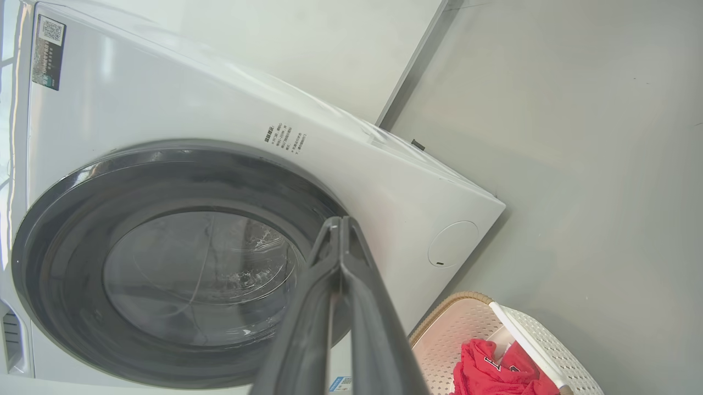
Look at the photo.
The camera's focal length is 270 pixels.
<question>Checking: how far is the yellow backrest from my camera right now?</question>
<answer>I don't see any yellow backrest in this image.</answer>
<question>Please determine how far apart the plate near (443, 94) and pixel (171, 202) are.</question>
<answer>I'd need a view that shows the plate, and this one doesn't.</answer>
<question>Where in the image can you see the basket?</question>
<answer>(541, 340)</answer>
